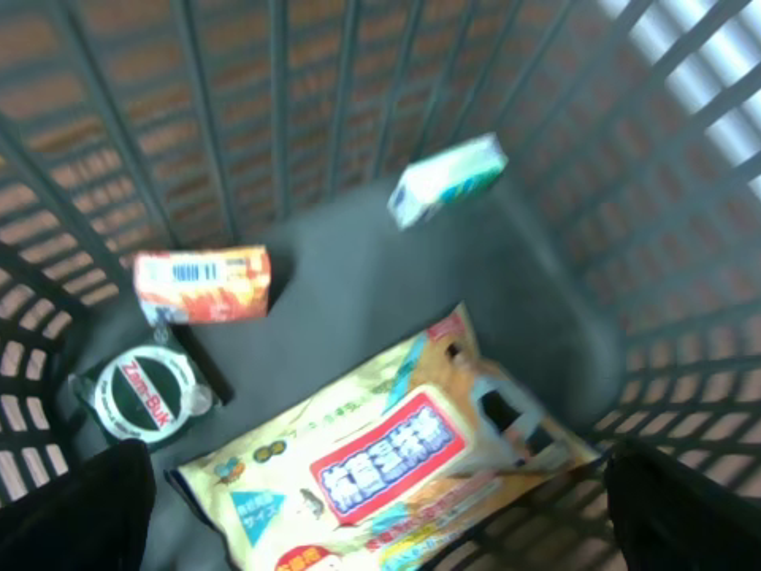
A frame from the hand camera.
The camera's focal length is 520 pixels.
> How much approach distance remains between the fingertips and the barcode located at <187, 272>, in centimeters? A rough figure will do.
Something like 19 cm.
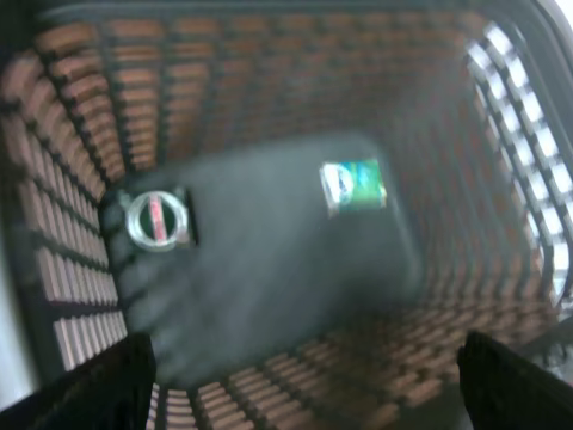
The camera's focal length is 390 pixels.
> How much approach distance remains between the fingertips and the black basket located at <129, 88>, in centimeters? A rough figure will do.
Something like 22 cm.
